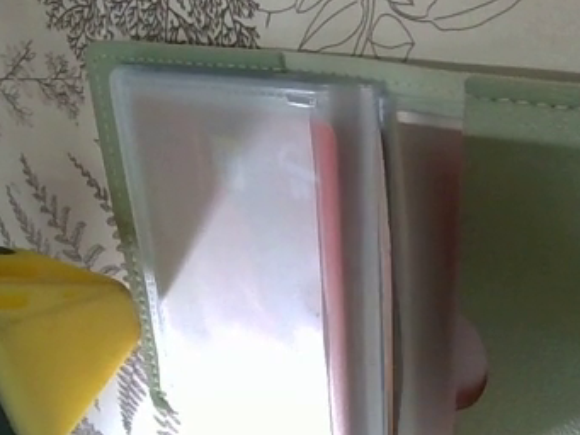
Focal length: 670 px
[INFO] 3D dist pixel (162, 418) to the red credit card at (420, 279): 13 centimetres
[INFO] measured depth of the red credit card at (420, 279): 12 centimetres
[INFO] depth offset pixel (162, 418) relative to pixel (305, 389): 8 centimetres
[INFO] pixel (290, 418)/pixel (339, 269) closer to camera: pixel (339, 269)
[INFO] viewer distance to pixel (507, 63): 10 centimetres
[INFO] sensor-to-pixel (388, 199) distance: 12 centimetres
